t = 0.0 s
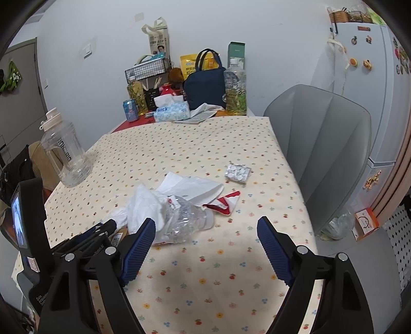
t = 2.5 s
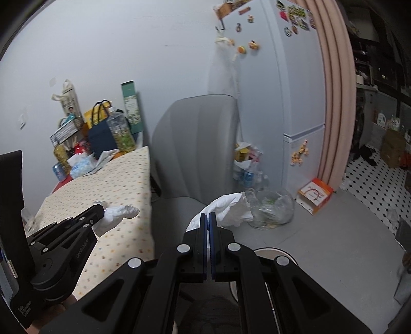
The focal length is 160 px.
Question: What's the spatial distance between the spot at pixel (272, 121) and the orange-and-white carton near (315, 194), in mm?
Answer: 651mm

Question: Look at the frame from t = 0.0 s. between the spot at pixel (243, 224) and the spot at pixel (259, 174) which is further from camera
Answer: The spot at pixel (259, 174)

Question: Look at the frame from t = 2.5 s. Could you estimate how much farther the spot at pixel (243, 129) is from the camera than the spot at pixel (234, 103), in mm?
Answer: 779mm

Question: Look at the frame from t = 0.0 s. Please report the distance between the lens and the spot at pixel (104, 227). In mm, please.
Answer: 178mm

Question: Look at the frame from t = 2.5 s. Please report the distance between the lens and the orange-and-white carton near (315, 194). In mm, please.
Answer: 986mm

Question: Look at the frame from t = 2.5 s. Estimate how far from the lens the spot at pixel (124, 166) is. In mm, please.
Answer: 561mm

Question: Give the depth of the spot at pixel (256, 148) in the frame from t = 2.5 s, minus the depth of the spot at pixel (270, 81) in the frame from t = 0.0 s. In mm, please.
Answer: 330mm

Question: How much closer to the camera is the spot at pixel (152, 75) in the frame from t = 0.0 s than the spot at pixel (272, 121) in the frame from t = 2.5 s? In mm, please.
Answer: 127mm

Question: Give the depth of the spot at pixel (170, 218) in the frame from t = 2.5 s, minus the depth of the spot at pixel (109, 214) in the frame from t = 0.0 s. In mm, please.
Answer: 440mm

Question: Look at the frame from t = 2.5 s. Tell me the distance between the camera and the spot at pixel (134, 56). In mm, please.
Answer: 759mm

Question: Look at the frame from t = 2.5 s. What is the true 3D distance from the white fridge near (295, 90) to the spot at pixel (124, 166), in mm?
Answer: 895mm

